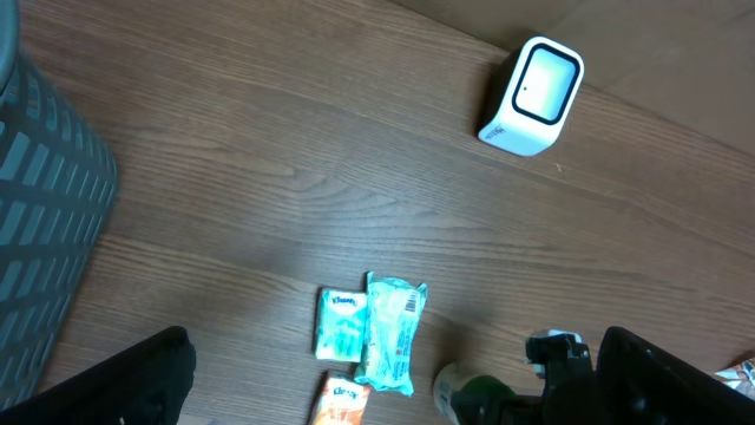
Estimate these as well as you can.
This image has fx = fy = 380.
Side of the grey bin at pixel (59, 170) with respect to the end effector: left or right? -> Left, as far as I can tell.
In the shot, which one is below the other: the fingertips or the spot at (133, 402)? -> The spot at (133, 402) appears below the fingertips in the shot.
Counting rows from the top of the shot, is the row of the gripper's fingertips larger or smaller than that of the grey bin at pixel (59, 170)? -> The row number is larger for the gripper's fingertips.
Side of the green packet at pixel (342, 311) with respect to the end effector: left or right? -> Left, as far as I can tell.
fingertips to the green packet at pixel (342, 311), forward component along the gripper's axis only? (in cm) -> Approx. 25.8 centimetres.
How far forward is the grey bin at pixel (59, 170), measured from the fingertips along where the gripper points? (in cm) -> 17.8 centimetres from the fingertips.
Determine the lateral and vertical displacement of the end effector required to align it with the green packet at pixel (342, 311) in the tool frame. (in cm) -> It's 4.0 centimetres to the left and 20.8 centimetres down.
